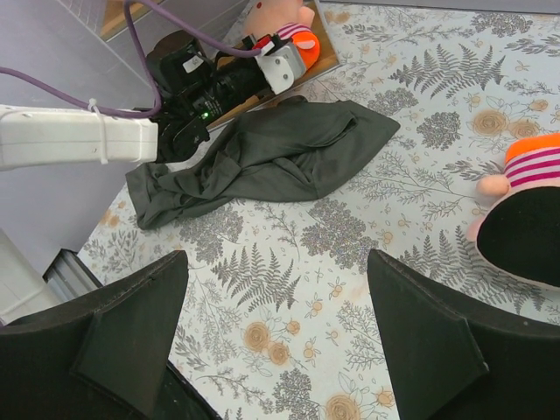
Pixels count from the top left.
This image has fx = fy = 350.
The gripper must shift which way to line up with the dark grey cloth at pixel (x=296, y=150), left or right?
Right.

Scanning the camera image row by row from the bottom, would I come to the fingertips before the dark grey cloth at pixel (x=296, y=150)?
Yes.

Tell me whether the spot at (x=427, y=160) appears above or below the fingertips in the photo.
Above.

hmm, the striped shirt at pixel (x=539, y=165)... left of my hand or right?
Right.

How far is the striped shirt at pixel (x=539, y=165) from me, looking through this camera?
33.9 cm.

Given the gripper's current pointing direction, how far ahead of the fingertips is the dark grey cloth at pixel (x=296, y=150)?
34.4 cm.

